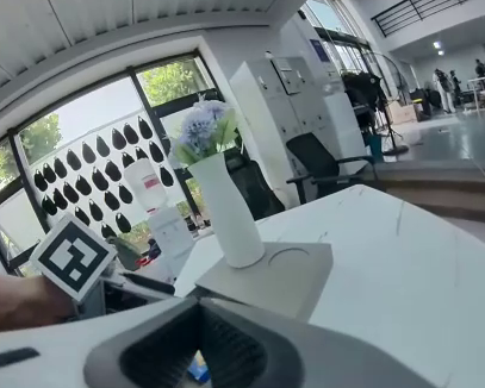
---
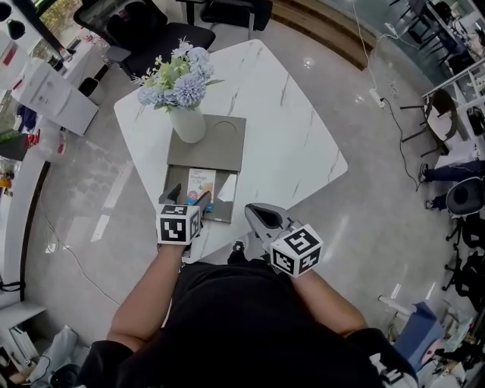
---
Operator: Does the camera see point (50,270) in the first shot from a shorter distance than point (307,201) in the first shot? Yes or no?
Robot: Yes
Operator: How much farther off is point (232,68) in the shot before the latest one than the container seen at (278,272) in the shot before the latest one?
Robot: 1.72 m
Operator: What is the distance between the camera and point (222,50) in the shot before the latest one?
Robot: 1.98 m
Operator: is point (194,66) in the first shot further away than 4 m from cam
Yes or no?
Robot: No
